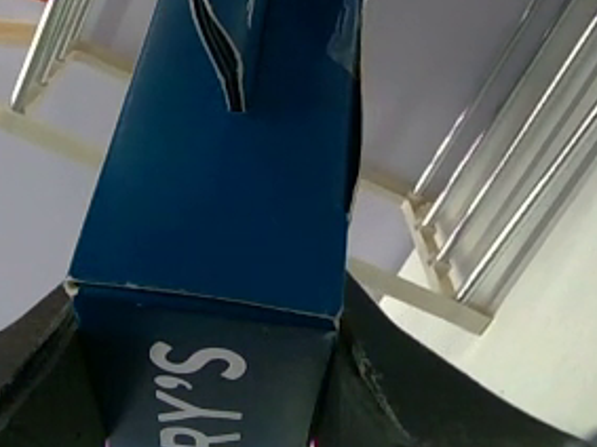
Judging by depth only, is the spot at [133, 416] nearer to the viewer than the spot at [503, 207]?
yep
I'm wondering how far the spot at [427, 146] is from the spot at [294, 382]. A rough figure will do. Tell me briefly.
Roughly 632 mm.
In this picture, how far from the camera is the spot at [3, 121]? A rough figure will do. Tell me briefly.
Approximately 501 mm.
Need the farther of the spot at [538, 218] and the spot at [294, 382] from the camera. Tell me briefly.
The spot at [538, 218] sits farther back.
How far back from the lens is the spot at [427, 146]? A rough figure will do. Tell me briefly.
Approximately 725 mm.
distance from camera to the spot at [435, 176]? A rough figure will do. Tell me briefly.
I'd say 729 mm.
